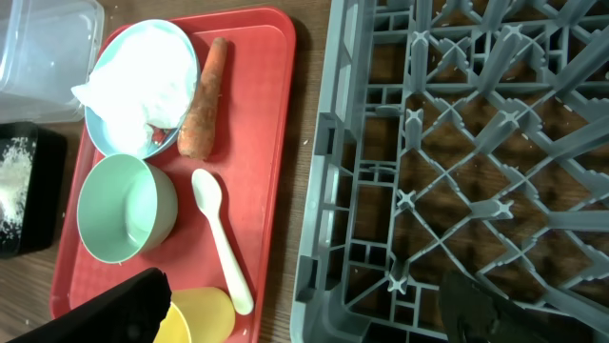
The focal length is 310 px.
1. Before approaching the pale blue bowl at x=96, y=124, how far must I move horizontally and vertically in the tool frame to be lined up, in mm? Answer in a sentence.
It's 276 millimeters left and 42 millimeters down.
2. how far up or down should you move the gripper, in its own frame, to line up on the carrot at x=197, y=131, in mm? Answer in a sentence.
Go 27 millimeters down.
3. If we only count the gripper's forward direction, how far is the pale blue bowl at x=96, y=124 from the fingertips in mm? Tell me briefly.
Around 323 millimeters to go.
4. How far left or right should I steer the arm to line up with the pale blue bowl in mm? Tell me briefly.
About 276 millimeters left, I think.
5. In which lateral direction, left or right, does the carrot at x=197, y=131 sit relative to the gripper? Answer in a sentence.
It's left for the carrot at x=197, y=131.
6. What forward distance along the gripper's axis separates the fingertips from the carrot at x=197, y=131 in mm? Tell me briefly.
About 242 millimeters, forward only.
